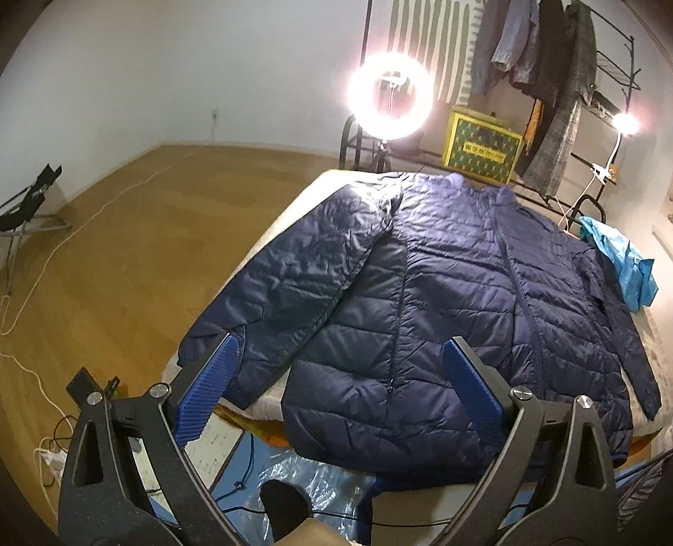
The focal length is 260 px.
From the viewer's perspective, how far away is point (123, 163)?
158.9 centimetres

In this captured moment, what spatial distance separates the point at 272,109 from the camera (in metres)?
1.479

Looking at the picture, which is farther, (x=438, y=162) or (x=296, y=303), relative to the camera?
(x=438, y=162)

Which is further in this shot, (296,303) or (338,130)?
(338,130)

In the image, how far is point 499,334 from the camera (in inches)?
11.29

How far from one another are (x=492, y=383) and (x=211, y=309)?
14.41 inches

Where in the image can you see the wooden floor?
(105,252)

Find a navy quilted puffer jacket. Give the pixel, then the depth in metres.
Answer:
(442, 286), 0.358 metres

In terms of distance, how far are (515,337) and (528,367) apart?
0.047 meters

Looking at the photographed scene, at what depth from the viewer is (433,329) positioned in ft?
1.035

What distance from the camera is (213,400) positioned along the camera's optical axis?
0.288 feet

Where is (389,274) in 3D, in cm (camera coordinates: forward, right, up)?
(38.3, 7.8, -0.6)

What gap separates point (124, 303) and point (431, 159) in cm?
140.7

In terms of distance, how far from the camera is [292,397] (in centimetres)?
25.2

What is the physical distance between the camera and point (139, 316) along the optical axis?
0.666 meters

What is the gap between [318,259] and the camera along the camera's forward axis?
1.297 feet

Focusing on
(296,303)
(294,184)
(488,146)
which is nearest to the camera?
(296,303)

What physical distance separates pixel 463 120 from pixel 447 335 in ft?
3.290

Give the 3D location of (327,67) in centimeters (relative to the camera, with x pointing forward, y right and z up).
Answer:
(121.8, -5.3, 120.3)
